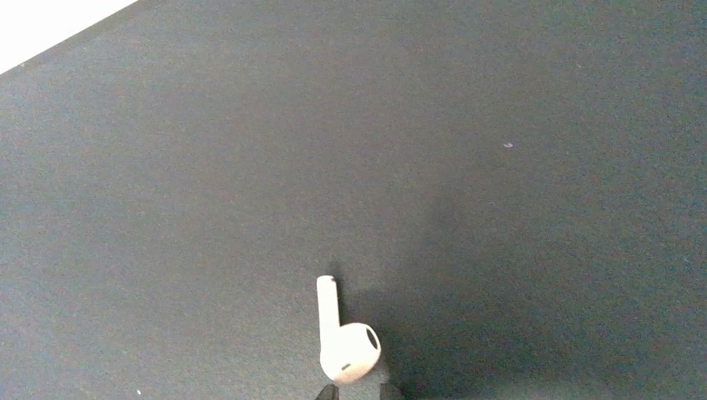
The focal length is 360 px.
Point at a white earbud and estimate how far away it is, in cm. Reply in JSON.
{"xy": [349, 354], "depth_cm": 11.0}
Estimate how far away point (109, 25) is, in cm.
19.6
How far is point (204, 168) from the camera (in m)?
0.154
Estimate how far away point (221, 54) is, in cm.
15.7
